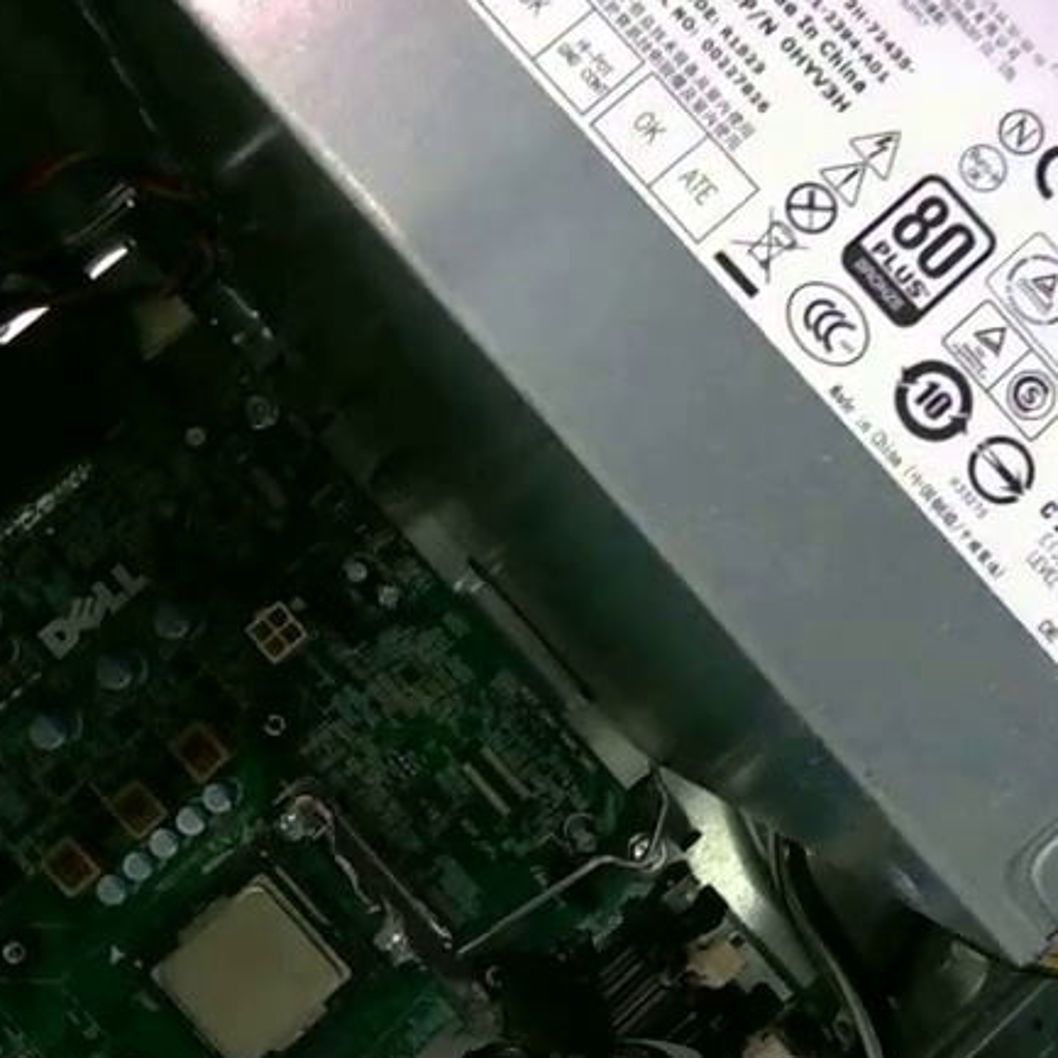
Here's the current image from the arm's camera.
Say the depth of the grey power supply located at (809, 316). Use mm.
It's 82 millimeters away.
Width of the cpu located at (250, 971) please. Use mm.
Somewhere near 33 millimeters.
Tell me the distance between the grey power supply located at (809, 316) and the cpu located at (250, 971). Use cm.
They're about 18.3 centimeters apart.
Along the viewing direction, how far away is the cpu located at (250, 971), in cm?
Its depth is about 20.8 centimeters.
